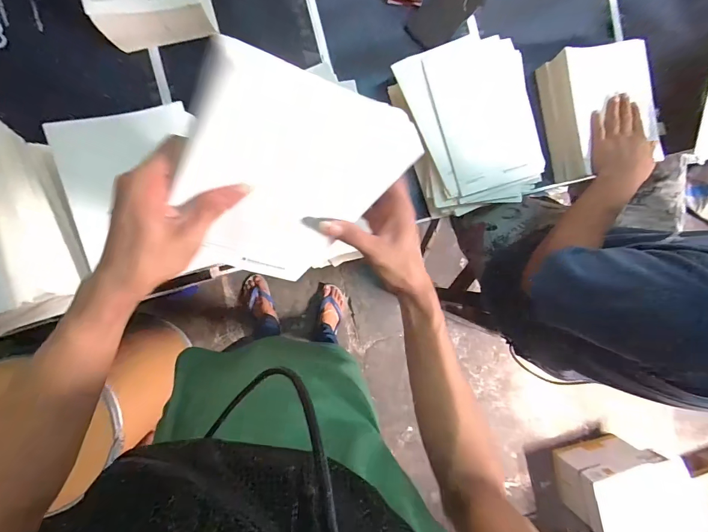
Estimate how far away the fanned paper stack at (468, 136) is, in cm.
64.4
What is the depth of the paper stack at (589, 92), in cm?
66.6
